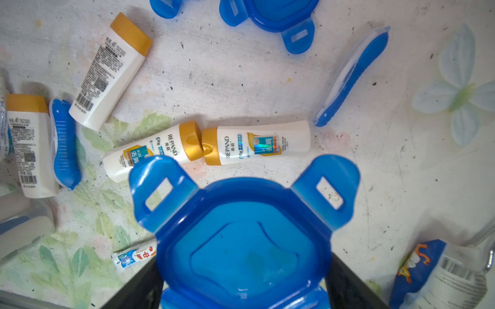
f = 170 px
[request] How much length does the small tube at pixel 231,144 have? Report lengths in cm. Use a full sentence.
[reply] Along its longest axis, the small tube at pixel 231,144 measures 11.9 cm.
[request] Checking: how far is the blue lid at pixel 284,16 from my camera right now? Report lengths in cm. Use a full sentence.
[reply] From the look of it, the blue lid at pixel 284,16 is 17.9 cm from the camera.
